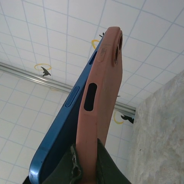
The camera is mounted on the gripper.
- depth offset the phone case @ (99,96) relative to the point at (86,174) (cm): 2.3
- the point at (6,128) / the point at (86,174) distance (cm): 72.2
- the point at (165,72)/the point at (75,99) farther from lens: point at (165,72)
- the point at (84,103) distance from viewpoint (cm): 9.1
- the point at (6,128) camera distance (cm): 66.5
